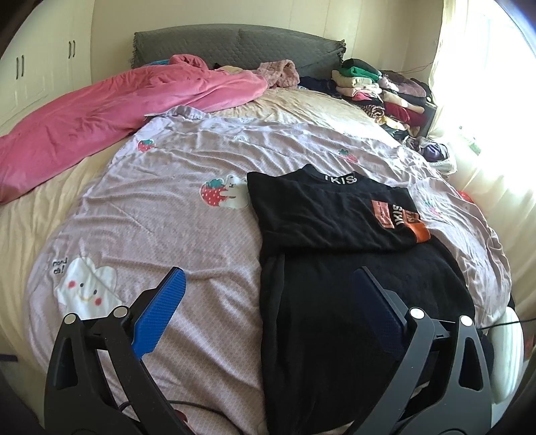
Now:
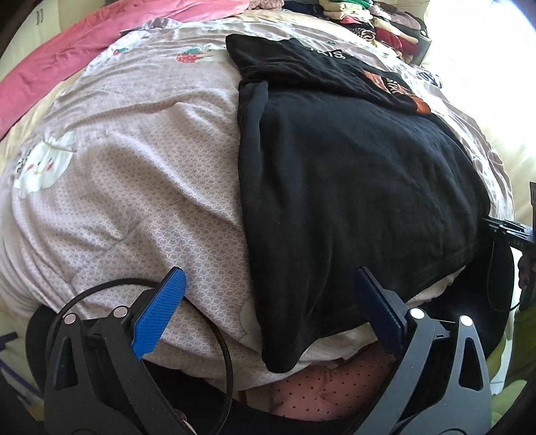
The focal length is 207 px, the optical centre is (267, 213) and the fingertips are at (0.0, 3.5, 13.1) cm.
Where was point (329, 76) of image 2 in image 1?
[338, 236]
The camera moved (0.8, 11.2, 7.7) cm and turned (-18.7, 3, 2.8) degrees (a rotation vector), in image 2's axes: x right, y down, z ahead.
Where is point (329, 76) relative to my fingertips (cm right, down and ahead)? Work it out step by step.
In image 1: (338, 236)
Lens distortion: too large to triangulate
Estimated depth ≈ 22.0 cm
Right of the camera ≈ 8.1 cm
Down from the camera ≈ -18.1 cm
Offset = (right, down, depth) − fingertips = (8.1, -18.1, 22.0) − (0.0, 3.5, 13.1) = (8.1, -21.6, 8.9) cm
Between the fingers? no
